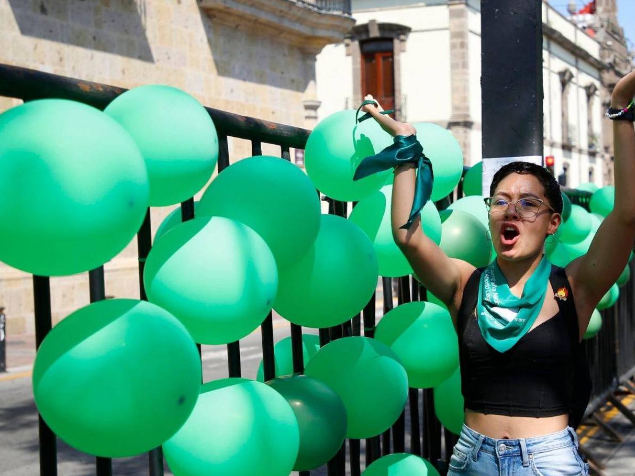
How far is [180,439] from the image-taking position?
2.30 meters

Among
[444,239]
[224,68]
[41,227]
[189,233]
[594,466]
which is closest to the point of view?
[41,227]

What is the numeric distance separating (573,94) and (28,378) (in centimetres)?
3543

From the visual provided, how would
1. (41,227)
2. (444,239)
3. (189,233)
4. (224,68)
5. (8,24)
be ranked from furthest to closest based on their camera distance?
(224,68) → (8,24) → (444,239) → (189,233) → (41,227)

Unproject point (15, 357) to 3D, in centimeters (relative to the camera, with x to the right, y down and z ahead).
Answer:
(-401, 159, 1158)

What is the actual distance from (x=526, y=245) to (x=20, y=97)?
149 cm

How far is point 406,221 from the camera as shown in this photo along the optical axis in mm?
2693

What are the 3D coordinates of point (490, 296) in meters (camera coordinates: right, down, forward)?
(0.52, 0.18, 2.63)

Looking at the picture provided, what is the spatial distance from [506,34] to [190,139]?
2.04 metres

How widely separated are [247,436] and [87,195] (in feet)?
2.68

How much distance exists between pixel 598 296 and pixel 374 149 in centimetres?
92

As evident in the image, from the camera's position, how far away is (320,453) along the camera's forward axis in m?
2.71

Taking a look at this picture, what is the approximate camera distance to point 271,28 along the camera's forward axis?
1847 cm

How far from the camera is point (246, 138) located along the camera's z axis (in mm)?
3017

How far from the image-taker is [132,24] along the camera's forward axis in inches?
590

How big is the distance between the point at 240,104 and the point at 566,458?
15794mm

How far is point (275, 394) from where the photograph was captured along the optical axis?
244 cm

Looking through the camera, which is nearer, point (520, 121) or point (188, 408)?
point (188, 408)

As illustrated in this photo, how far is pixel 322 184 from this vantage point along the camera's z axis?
3.13 meters

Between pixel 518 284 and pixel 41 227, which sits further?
pixel 518 284

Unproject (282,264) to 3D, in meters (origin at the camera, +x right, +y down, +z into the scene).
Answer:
(-0.11, 0.08, 2.66)

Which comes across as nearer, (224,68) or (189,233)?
(189,233)

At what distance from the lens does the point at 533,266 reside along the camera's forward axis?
267cm
